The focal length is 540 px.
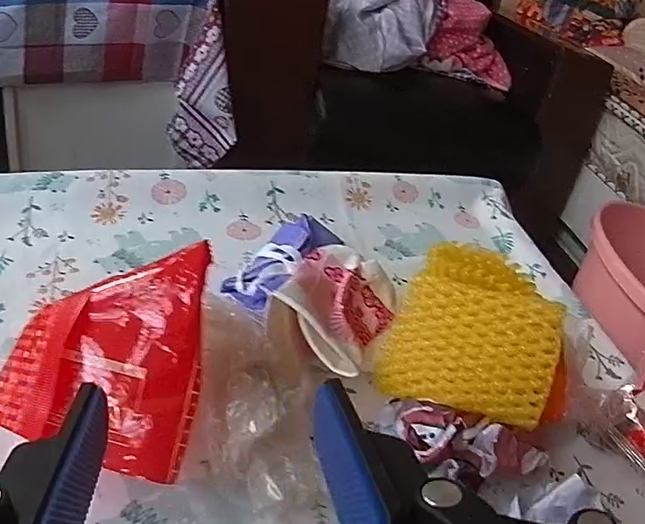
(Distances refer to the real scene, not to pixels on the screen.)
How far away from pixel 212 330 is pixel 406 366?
8.8 centimetres

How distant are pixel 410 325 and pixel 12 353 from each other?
17.3cm

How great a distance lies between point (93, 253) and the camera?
29.7cm

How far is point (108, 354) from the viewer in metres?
0.179

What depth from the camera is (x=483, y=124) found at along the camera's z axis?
3.659ft

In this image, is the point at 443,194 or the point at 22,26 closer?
the point at 443,194

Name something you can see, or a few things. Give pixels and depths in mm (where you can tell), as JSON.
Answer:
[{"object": "yellow foam net", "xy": [471, 348]}, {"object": "clear crumpled wrapper", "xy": [262, 426]}, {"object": "red plastic bag", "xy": [123, 366], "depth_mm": 178}]

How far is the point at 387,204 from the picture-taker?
16.07 inches

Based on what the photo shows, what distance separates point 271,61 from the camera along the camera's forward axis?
91.8 centimetres

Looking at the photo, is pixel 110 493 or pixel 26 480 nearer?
pixel 26 480

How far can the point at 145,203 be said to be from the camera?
34.1cm

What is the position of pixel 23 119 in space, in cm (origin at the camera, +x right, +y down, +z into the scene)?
(-59.0, -29.3, 93.0)

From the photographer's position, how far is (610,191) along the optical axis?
46.56 inches

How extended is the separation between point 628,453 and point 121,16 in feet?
3.114

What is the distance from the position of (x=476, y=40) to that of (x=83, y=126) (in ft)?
3.082

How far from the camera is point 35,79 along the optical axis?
0.846 m

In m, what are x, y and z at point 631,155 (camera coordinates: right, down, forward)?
(0.748, -0.243, 1.107)

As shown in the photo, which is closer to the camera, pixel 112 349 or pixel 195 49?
pixel 112 349
